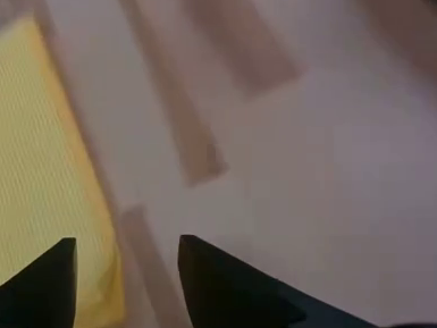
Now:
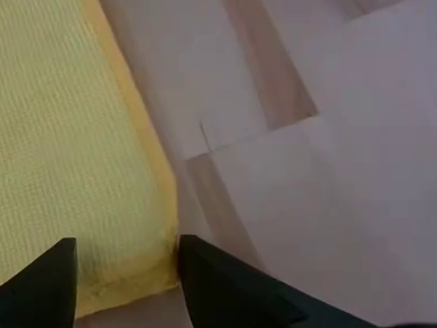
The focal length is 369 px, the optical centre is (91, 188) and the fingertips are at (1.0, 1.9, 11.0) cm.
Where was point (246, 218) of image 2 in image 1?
[169, 261]
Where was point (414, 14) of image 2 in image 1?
[298, 92]
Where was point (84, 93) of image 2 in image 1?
[44, 154]
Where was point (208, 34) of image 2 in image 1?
[142, 109]
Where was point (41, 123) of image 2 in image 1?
[12, 179]
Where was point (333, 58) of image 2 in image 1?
[240, 127]
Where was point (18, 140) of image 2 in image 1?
out of view
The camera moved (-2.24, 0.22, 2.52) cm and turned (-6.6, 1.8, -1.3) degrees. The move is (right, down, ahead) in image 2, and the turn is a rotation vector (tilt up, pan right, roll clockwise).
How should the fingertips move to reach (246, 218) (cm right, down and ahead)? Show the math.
In image 1: (169, 261)
Lens distortion: small
Without the rotation = (169, 261) rotated by (6.6, -1.8, 1.3) degrees = (155, 219)
Parallax in x = 155 - 246 = -91 px
Pixels from centre = 155 - 91 = 64 px
Depth = (focal length * move right - pixels from centre * move ahead) / parallax = (369 * (-2.24) - 64 * 2.52) / (-91) = (-826.56 - 161.28) / (-91) = -987.84 / (-91) = 10.9 cm
Right of the camera = (x - centre x) * depth / focal length = (246 - 91) * 10.9 / 369 = 4.6 cm
Down from the camera = (y - centre y) * depth / focal length = (218 - 188) * 10.9 / 369 = 0.9 cm
From the fingertips = (right, down, depth) - fingertips = (4.6, 0.9, 10.9) - (1.0, 1.9, 11.0) = (3.6, -1.0, -0.1) cm
Between the fingers? maybe
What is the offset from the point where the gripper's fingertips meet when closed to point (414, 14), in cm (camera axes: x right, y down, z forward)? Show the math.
In image 1: (298, 92)
Lens distortion: small
Without the rotation = (298, 92) rotated by (6.6, -1.8, 1.3) degrees = (293, 52)
Parallax in x = 293 - 414 = -121 px
Pixels from centre = 293 - 91 = 202 px
Depth = (focal length * move right - pixels from centre * move ahead) / parallax = (369 * (-2.24) - 202 * 2.52) / (-121) = (-826.56 - 509.04) / (-121) = -1335.6 / (-121) = 11.0 cm
Right of the camera = (x - centre x) * depth / focal length = (414 - 91) * 11.0 / 369 = 9.6 cm
Down from the camera = (y - centre y) * depth / focal length = (14 - 188) * 11.0 / 369 = -5.2 cm
From the fingertips = (right, down, depth) - fingertips = (9.6, -5.2, 11.0) - (1.0, 1.9, 11.0) = (8.6, -7.1, 0.0) cm
Between the fingers? no
